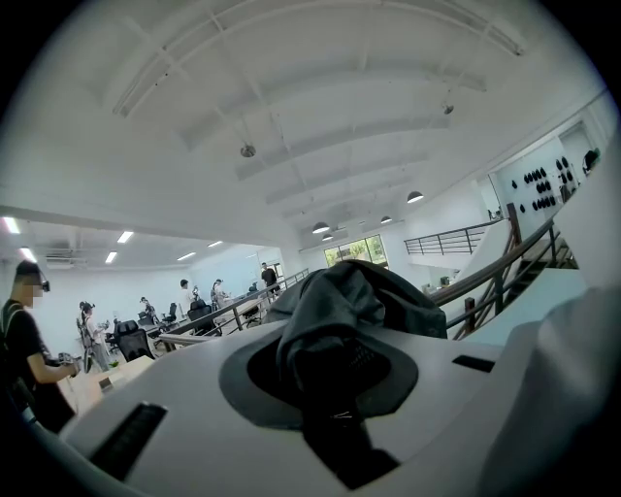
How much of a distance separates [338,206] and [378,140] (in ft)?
10.726

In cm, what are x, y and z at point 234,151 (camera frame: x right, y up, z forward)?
(-145.6, 180.2, 228.6)

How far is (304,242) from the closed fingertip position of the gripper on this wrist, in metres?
7.382

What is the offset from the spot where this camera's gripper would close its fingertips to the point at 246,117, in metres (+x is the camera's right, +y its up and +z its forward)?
(-0.990, 2.020, 1.573)

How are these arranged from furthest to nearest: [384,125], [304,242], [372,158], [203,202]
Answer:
[304,242] > [372,158] > [384,125] > [203,202]

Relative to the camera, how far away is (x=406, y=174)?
448.1 centimetres

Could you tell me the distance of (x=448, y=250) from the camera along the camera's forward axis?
4.302 m

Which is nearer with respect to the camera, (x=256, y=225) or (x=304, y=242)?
(x=256, y=225)

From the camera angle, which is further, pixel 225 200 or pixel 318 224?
pixel 318 224

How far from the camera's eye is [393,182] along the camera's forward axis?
485.0cm

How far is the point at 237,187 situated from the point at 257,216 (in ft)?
3.105

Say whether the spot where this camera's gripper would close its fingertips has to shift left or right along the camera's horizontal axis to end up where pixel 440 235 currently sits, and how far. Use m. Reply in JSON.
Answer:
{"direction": "right", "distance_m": 4.879}

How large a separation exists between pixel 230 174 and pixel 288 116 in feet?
5.641

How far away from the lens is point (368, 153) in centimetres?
337.4

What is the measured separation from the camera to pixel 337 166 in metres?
3.742

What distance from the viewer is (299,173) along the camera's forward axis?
3.633m

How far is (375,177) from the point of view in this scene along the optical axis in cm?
440.4

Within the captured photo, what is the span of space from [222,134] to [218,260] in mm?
4673

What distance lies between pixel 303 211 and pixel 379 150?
3.195 m

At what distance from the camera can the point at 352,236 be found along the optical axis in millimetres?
6634

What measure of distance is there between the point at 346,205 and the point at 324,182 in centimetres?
219.9

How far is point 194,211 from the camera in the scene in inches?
73.08

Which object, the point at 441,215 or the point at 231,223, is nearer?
the point at 231,223

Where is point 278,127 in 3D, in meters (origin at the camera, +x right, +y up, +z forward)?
(-0.565, 2.068, 2.082)

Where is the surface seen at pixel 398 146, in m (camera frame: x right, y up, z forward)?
(2.312, 2.723, 3.134)

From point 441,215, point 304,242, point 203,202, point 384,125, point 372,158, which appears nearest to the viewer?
point 203,202
